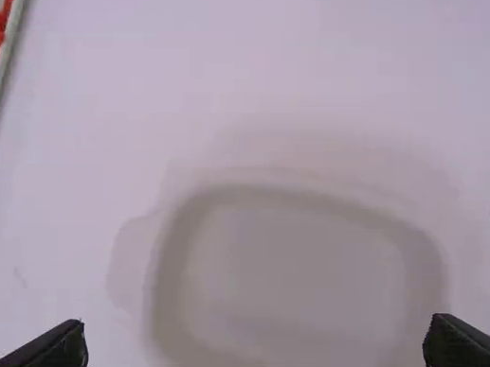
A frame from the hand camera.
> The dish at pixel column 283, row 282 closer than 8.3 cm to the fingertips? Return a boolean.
false
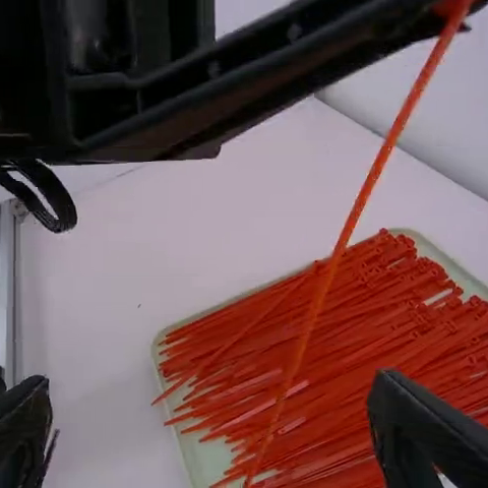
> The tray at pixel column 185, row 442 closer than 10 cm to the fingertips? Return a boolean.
false
